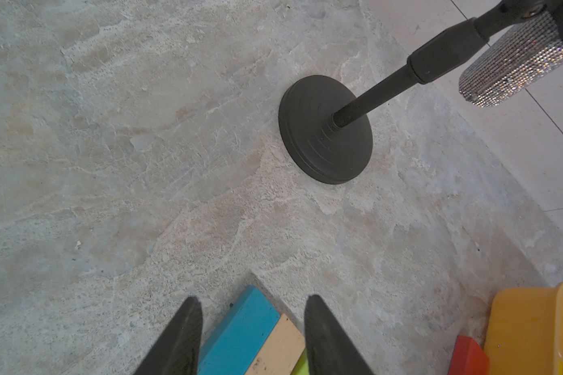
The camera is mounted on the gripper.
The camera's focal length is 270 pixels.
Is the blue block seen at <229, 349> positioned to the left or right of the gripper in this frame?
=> left
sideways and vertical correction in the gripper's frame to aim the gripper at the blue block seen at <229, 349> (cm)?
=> left by 1.7 centimetres, down by 10.5 centimetres
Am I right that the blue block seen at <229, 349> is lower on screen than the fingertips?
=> yes
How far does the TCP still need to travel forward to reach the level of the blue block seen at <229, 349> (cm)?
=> about 4.3 centimetres
